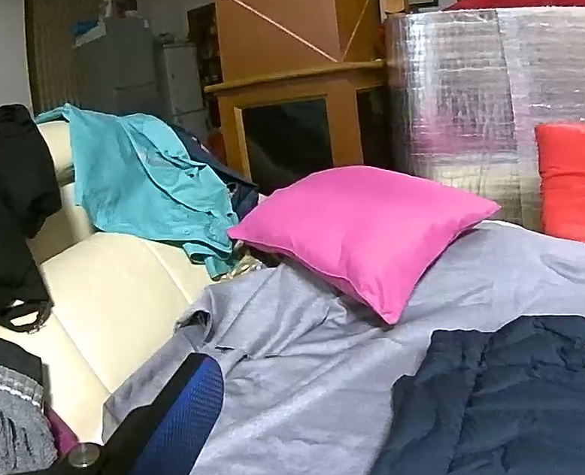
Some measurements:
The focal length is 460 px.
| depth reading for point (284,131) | 1255 millimetres |
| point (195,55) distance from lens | 4705 millimetres |
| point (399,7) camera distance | 1201 millimetres |
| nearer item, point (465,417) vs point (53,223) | Point (465,417) |
